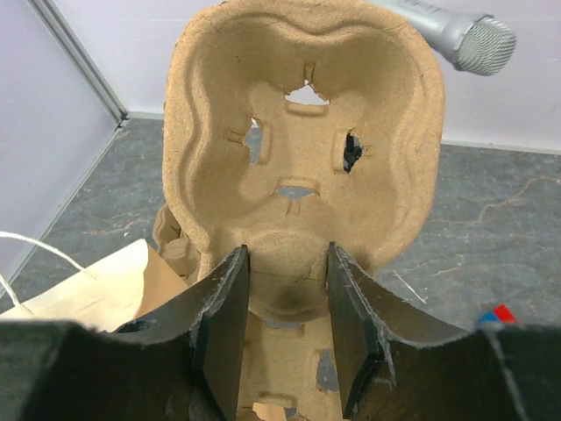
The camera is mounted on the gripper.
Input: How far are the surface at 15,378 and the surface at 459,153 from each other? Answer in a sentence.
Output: distance from the surface at 15,378 to the surface at 459,153 is roughly 784 mm
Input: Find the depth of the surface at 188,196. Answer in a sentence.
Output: The distance between the lens and the surface at 188,196 is 148 mm.
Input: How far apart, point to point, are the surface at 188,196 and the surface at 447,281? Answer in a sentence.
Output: The straight-line distance between the surface at 188,196 and the surface at 447,281 is 534 mm.
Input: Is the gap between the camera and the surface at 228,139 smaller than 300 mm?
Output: yes
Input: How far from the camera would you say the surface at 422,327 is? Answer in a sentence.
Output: The z-distance from the camera to the surface at 422,327 is 72 mm.
